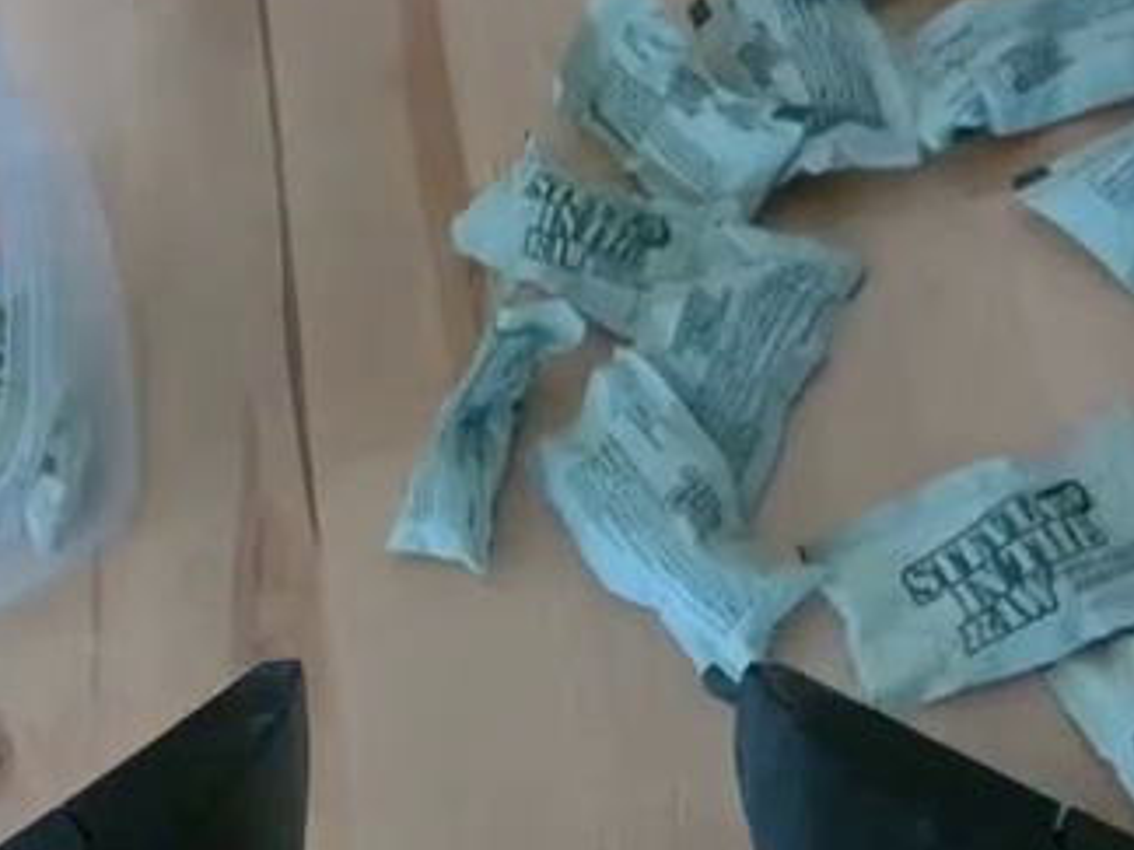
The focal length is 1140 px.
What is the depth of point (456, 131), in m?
0.241
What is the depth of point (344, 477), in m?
0.227
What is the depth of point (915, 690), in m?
0.171
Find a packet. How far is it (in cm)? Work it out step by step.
Position in the image: (1030, 554)
Endpoints: (1004, 460), (1073, 650)
Apparent span = sqrt((1073 - 1004)^2 + (650 - 460)^2) = 202 px
True span: about 3.1 cm
Depth = focal length * true span / apparent span = 1140 * 3.1 / 202 = 17.5 cm
